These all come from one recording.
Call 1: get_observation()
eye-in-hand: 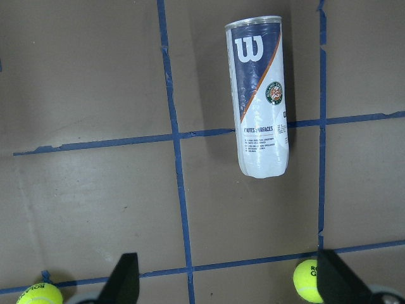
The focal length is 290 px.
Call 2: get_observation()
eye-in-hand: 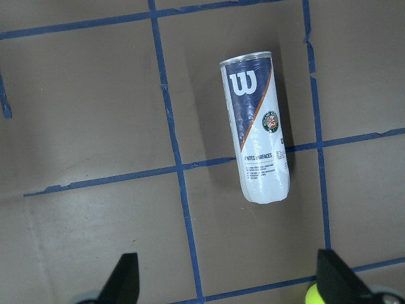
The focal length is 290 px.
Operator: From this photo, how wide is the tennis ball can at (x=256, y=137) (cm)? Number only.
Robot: 7.0
